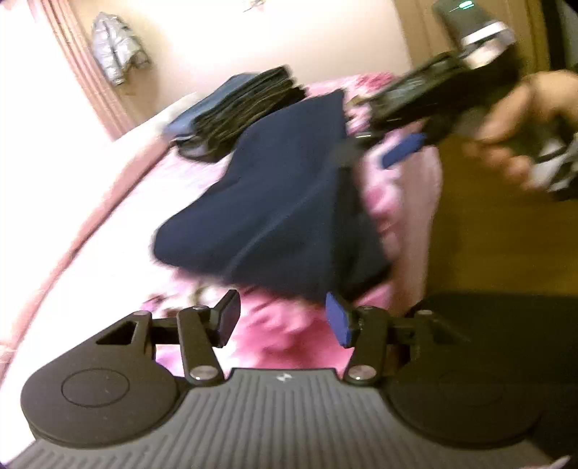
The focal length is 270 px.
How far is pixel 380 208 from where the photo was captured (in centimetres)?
28.2

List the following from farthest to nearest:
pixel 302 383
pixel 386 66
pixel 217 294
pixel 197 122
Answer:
pixel 386 66, pixel 197 122, pixel 217 294, pixel 302 383

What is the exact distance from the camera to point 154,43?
158.0 centimetres

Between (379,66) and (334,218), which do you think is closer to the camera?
(334,218)

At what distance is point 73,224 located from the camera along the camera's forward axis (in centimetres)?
61.4

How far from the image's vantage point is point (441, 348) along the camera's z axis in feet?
0.215

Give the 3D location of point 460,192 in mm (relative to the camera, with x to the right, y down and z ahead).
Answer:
(809, -205, 1004)

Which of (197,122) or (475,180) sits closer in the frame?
(197,122)

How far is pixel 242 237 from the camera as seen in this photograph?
0.270 m

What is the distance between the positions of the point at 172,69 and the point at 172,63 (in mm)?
55

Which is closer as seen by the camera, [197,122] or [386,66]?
[197,122]

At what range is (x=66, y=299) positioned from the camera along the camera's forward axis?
45.1cm

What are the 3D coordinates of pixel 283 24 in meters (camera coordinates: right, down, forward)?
(-0.003, -1.375, 1.314)

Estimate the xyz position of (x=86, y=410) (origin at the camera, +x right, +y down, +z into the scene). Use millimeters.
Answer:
(-46, 40, 39)

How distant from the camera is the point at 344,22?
1.190 metres

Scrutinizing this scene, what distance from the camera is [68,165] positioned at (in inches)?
57.19

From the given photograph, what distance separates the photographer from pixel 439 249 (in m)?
0.872

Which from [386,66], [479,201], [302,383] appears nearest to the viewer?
[302,383]

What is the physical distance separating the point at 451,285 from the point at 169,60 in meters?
2.410

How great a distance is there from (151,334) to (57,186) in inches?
83.18

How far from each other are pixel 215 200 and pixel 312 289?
0.197 metres

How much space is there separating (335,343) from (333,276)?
54mm

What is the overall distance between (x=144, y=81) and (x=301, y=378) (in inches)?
105.28
